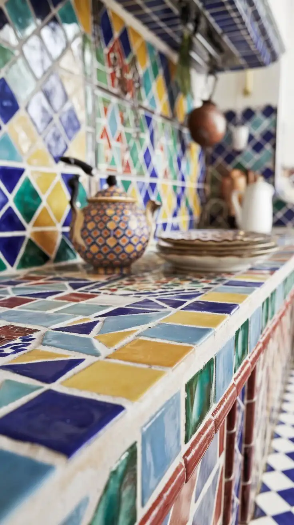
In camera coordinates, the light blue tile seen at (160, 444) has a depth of 77 cm.
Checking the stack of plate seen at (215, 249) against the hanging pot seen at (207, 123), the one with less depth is the stack of plate.
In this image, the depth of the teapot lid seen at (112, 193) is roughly 134 cm.
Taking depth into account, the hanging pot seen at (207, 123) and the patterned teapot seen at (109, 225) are 106 cm apart.
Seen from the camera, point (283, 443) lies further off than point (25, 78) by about 31 cm.
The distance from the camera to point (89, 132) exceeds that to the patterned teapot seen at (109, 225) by 30 cm.
